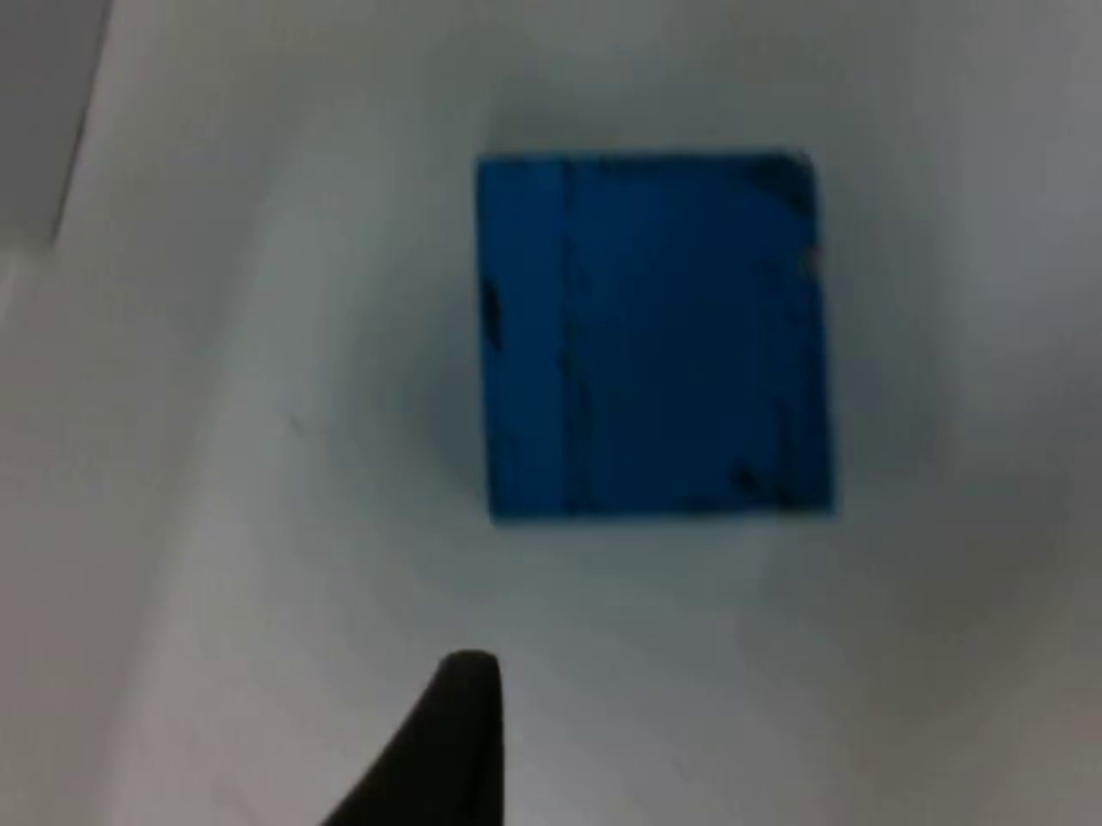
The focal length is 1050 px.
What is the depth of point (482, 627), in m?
0.194
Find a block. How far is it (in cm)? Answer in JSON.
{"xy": [653, 338], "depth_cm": 15.6}
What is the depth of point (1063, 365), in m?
0.202
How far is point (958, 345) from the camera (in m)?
0.201
